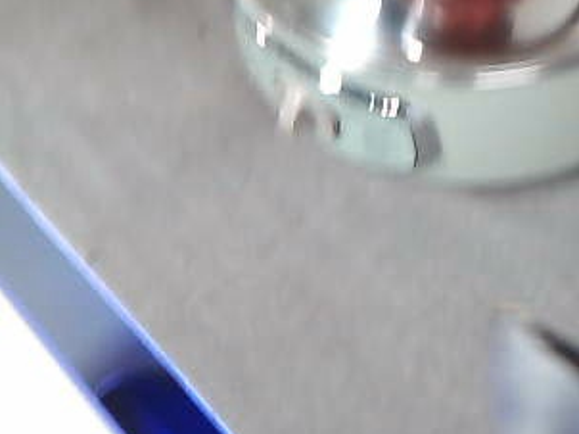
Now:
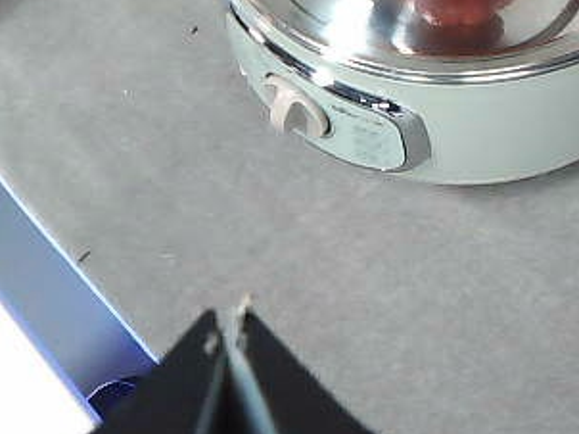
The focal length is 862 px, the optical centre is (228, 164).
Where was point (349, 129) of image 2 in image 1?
[360, 127]
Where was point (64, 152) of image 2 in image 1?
[72, 154]
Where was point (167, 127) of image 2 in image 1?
[176, 128]
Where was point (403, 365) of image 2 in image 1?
[416, 366]
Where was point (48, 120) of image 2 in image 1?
[57, 121]
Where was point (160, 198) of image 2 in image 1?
[169, 199]
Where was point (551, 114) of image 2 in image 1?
[564, 111]
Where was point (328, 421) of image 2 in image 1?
on the gripper
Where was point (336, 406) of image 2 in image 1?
on the gripper
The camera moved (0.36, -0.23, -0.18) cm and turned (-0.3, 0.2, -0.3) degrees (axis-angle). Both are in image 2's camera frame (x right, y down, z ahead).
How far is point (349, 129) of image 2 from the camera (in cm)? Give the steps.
Match in image 1: (360, 127)
Lens distortion: small
Corrected for the turn = (360, 127) rotated by (0.3, -0.2, 0.3) degrees = (357, 123)
Disparity in x = 357 - 349 = 8 px, too small to triangulate
Depth by eye ≈ 40.4 cm
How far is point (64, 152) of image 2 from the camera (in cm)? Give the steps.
Match in image 1: (72, 154)
Lens distortion: small
Corrected for the turn = (72, 154) rotated by (0.3, -0.2, 0.3) degrees = (69, 149)
Disparity in x = 69 - 64 = 5 px, too small to triangulate
Depth by eye ≈ 53.4 cm
